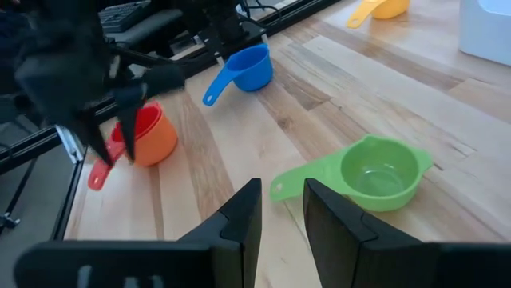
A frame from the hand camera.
Question: What's the approach-axis offset to the red handle at (99, 175) from the fingertips?
Answer: 20.0 cm

Question: For alignment with the red handle at (99, 175), would you move the gripper left or right?
Answer: left

